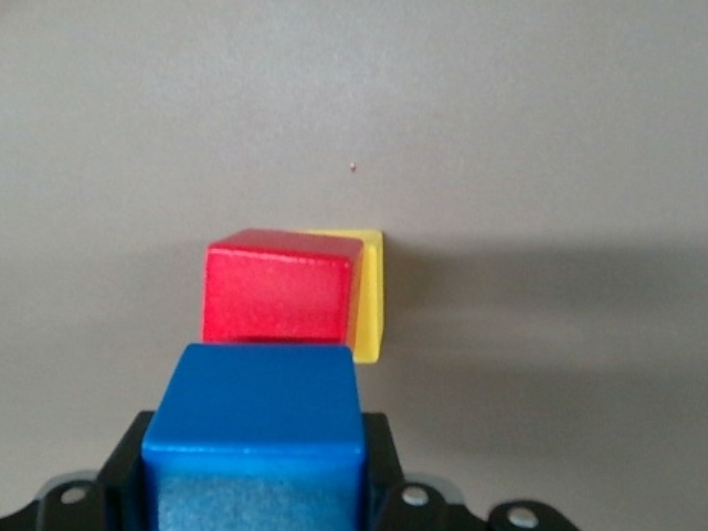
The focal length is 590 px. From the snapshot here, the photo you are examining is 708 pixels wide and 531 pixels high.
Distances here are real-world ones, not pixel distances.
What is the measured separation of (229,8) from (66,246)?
0.495ft

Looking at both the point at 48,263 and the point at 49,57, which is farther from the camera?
the point at 48,263

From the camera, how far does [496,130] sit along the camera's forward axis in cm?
27.2

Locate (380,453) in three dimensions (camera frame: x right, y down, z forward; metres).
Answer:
(0.006, 0.042, 0.137)

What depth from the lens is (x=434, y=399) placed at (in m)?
0.30

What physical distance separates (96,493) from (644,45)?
0.878ft

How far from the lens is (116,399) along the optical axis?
0.32m

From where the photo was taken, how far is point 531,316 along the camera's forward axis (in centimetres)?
28.6

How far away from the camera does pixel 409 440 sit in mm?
304

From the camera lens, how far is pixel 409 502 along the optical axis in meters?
0.12

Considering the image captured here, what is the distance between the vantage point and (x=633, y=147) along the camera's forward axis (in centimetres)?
26.8

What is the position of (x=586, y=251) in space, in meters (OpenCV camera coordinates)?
(0.106, -0.007, 0.278)

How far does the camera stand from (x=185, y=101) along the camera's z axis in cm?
28.3

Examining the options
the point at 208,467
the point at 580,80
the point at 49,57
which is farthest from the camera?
the point at 49,57

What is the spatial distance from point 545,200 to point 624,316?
0.212 ft

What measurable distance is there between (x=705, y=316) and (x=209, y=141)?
0.24 m

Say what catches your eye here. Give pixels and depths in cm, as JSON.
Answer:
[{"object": "blue block", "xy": [257, 481], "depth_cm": 13.1}]

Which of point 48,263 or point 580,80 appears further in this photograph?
point 48,263
